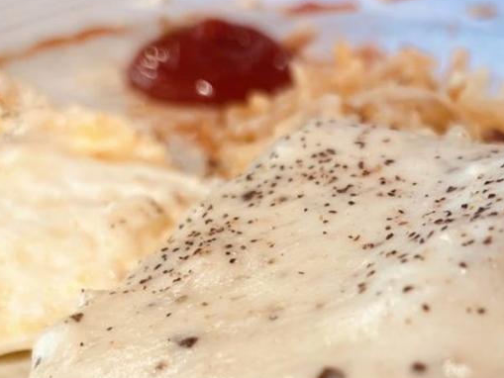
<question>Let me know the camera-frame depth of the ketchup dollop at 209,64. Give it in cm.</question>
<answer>34 cm or so.</answer>
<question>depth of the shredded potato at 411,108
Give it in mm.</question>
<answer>292 mm, roughly.</answer>
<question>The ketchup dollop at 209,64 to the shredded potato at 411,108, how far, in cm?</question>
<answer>Best guess: 7 cm.</answer>
